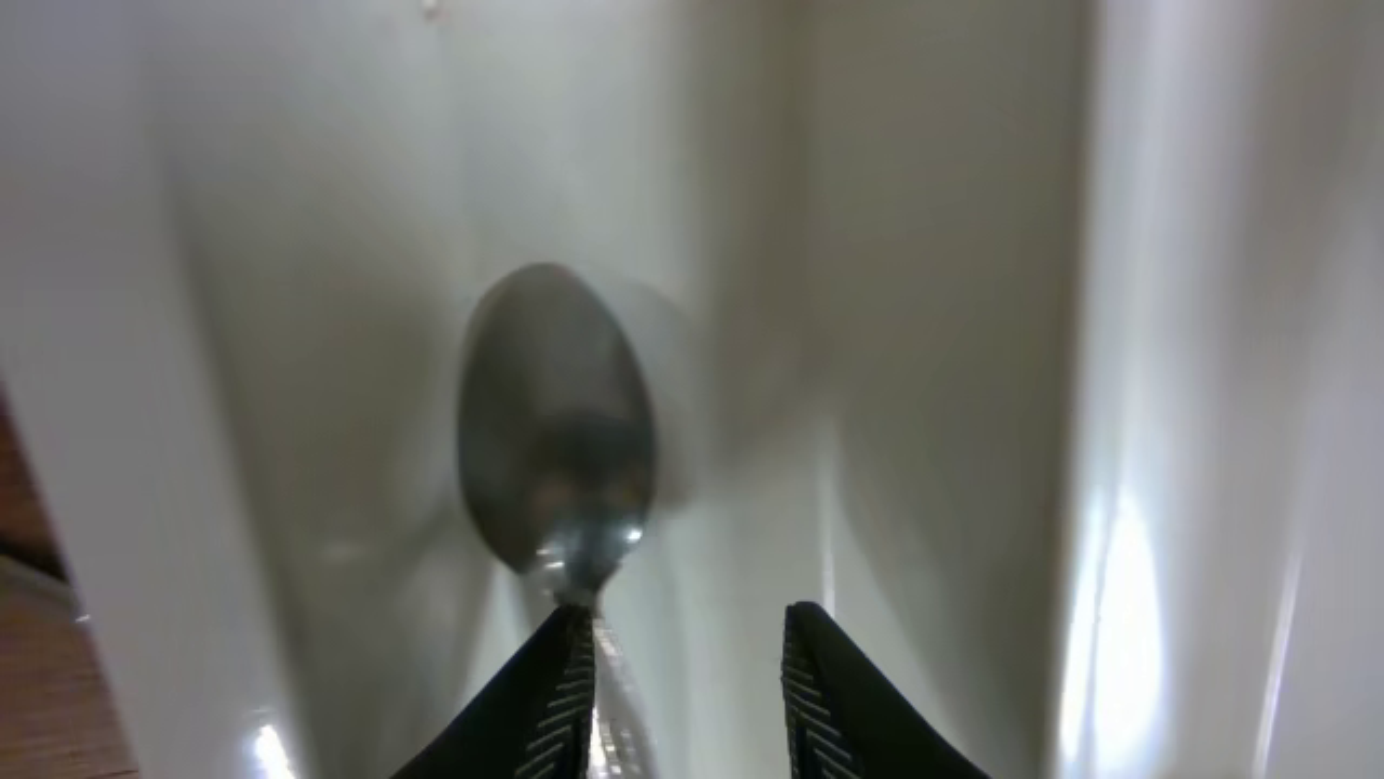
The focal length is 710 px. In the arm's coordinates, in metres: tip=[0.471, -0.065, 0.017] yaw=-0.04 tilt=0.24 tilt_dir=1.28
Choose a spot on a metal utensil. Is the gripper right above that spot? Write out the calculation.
Metal utensil: pixel (554, 425)
Where the gripper would land: (683, 586)
Error right in the picture: about -0.018 m
Error up in the picture: about 0.027 m
Picture right, in the arm's axes = (cos(yaw), sin(yaw)) = (cos(-0.04), sin(-0.04)) = (0.999, -0.040)
Picture up, in the arm's axes = (-sin(yaw), cos(yaw)) = (0.040, 0.999)
Move = error right * picture right + error up * picture up = -0.018 * (0.999, -0.040) + 0.027 * (0.040, 0.999) = (-0.017, 0.028) m
Goal = tip + move = (0.471, -0.065) + (-0.017, 0.028) = (0.454, -0.037) m
Length of the move = sqrt((-0.017)^2 + 0.028^2) = 0.033 m
Lined up (within 0.02 m)? 0.033 >= 0.02, so no
